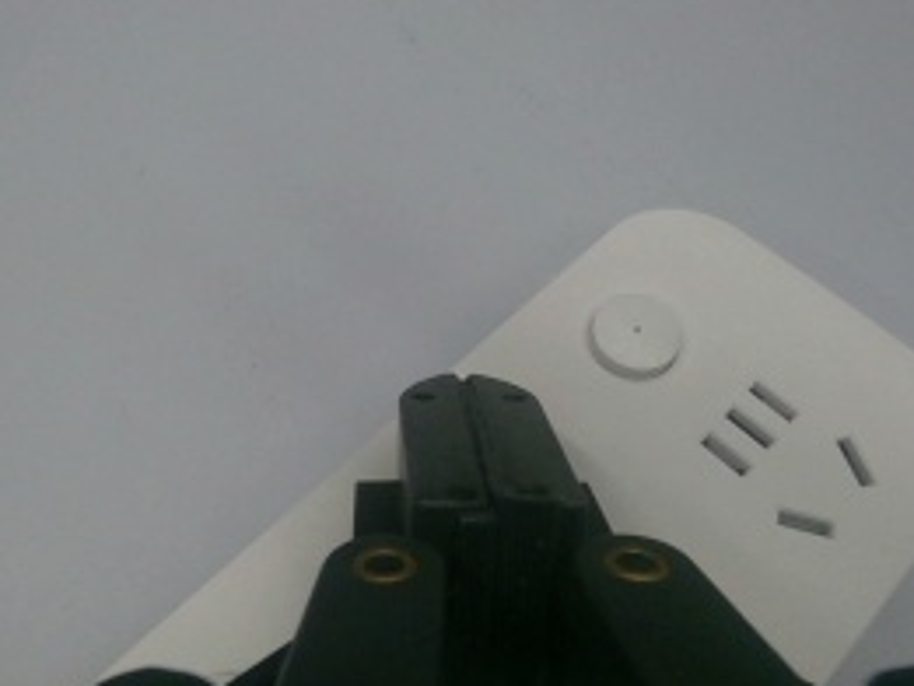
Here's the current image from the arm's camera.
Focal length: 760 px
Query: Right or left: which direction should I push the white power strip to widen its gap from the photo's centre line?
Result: right
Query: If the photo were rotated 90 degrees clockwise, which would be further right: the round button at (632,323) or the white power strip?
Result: the round button
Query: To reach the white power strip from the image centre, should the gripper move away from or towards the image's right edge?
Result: towards
